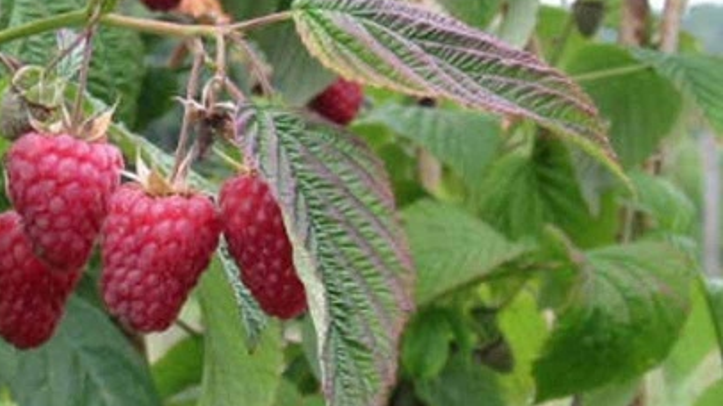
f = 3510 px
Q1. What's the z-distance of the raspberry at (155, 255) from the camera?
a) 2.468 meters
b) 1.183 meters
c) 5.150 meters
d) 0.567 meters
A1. d

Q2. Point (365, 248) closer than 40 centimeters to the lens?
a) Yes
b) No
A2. b

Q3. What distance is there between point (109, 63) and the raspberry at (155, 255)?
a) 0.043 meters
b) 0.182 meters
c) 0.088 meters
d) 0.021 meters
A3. b

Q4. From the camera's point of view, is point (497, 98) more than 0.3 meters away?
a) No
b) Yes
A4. b

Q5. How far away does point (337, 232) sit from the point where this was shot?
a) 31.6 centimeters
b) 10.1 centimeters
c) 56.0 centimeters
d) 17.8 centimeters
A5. c

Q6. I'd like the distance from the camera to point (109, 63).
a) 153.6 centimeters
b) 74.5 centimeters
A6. b

